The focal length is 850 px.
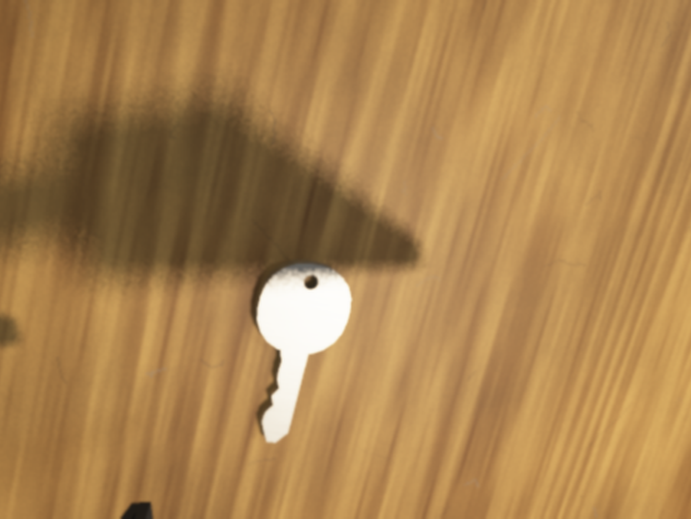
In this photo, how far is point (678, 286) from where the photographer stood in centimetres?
24.4

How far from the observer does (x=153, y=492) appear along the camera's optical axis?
0.213m

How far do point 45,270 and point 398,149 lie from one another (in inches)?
3.48

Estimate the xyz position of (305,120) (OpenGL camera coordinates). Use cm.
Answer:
(-0.9, 3.3, -20.0)

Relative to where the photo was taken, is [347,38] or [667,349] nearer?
[347,38]

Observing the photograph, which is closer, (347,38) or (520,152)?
(347,38)

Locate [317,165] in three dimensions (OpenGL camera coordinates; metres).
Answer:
(-0.007, 0.023, -0.203)

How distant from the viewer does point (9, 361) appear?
19.4 cm

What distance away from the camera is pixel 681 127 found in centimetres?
23.0

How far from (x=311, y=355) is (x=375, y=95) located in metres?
0.067

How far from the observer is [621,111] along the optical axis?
22.4 cm

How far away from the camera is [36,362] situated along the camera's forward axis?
0.196m

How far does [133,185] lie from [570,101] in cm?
11.2

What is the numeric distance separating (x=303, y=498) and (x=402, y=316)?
56 mm

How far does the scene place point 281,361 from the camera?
0.212 m

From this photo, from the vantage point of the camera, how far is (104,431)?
8.08 inches
